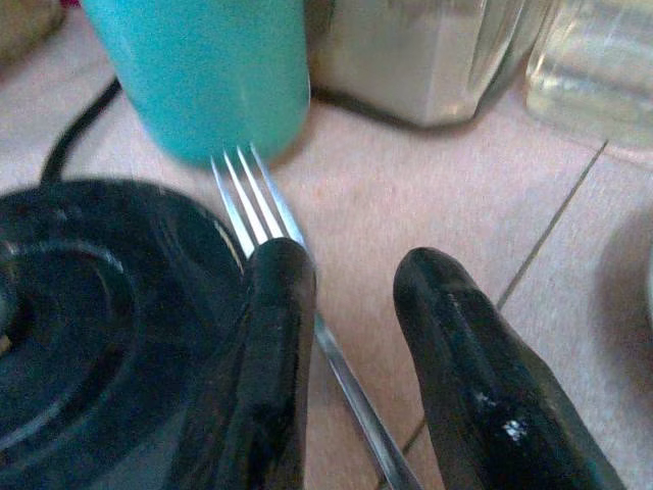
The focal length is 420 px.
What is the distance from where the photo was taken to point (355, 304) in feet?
0.47

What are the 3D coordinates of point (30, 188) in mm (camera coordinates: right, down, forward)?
(-116, -22, 156)

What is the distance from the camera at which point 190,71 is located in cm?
14.2

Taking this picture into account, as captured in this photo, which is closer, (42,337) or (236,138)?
(42,337)

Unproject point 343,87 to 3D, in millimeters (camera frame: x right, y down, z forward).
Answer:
(6, -75, 196)

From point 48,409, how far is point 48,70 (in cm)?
24.3

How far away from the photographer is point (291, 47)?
0.498 feet

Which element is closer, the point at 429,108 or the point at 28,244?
the point at 28,244

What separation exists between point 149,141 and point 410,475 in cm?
18.7

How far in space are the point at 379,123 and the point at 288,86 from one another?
0.06 metres

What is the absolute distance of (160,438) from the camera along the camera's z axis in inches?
4.21

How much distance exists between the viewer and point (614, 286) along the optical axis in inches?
5.62

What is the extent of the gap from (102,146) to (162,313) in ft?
0.40

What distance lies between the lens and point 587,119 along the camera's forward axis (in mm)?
191

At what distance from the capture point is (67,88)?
0.811 ft

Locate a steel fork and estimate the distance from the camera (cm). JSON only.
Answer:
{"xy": [259, 199], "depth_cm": 17.6}

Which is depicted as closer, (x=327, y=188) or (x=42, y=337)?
(x=42, y=337)

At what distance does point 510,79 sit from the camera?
19.7 cm
